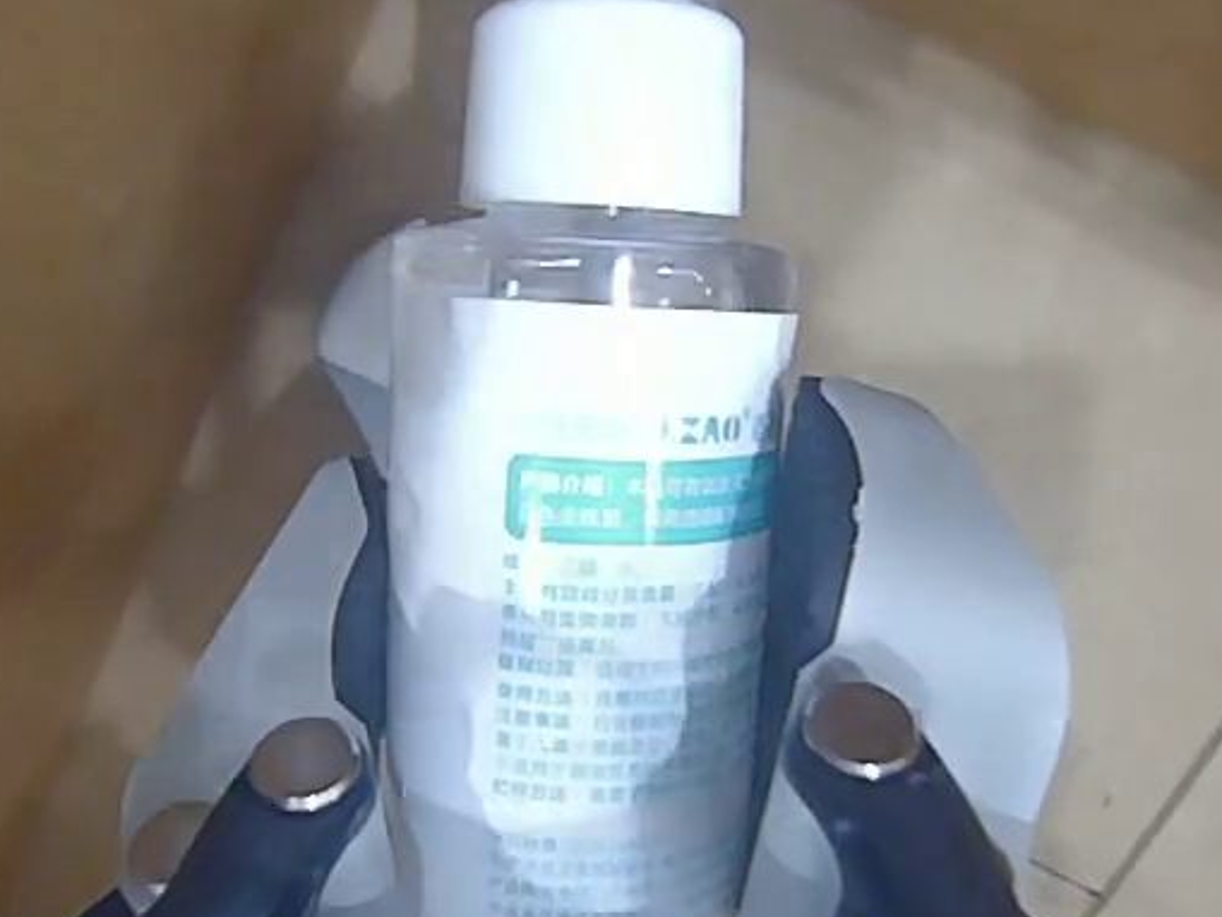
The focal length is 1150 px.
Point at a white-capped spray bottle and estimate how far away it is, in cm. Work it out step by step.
Position in the image: (589, 339)
Opposite edges: (391, 426), (777, 449)
Size in the image = √((777 − 391)² + (449 − 426)²) = 387 px
Real size ≈ 3.8 cm
Depth = focal length × real size ÷ size in the image = 1150 × 3.8 ÷ 387 = 11.3 cm
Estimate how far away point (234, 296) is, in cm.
18.6
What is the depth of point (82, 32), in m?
0.119
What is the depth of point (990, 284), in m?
0.178
